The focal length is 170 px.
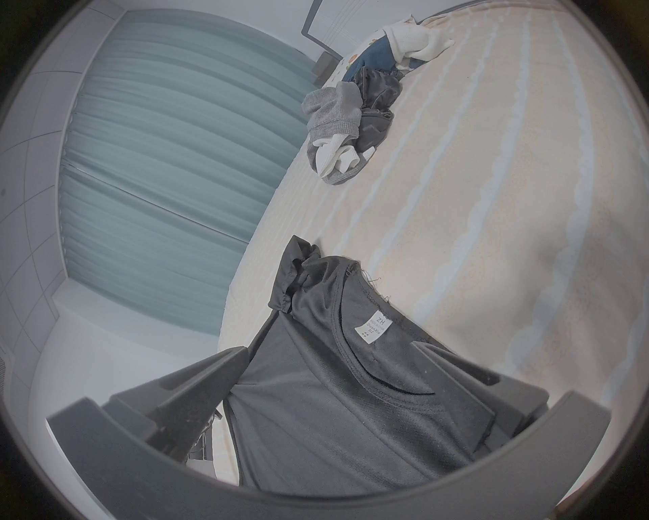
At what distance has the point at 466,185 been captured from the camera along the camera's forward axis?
0.411ft

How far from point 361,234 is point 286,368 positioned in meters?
0.24

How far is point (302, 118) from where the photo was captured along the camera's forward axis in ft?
3.90

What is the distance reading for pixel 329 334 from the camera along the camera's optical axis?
0.20 meters

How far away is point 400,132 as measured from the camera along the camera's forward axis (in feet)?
0.76

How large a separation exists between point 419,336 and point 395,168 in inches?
8.25

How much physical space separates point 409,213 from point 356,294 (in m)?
0.11

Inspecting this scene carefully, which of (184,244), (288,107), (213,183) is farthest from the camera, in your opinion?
(184,244)

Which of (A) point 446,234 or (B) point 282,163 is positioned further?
(B) point 282,163

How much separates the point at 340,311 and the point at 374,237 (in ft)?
0.32

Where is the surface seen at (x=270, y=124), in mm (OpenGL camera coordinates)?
(-425, 1079, -1146)

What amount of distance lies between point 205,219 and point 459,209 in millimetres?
1782

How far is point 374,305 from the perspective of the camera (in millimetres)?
169

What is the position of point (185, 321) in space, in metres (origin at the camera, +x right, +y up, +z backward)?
(-1.886, -0.835, -1.943)

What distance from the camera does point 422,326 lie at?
0.413 feet

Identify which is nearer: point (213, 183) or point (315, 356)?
point (315, 356)

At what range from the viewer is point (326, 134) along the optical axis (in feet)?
0.85

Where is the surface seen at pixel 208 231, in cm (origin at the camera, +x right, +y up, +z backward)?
(-109.0, 26.7, -146.1)

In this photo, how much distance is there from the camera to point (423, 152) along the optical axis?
180 mm

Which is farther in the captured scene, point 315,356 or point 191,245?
point 191,245

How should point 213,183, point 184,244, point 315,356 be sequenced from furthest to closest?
point 184,244, point 213,183, point 315,356

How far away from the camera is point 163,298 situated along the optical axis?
1.67 metres

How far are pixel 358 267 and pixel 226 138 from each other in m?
1.55
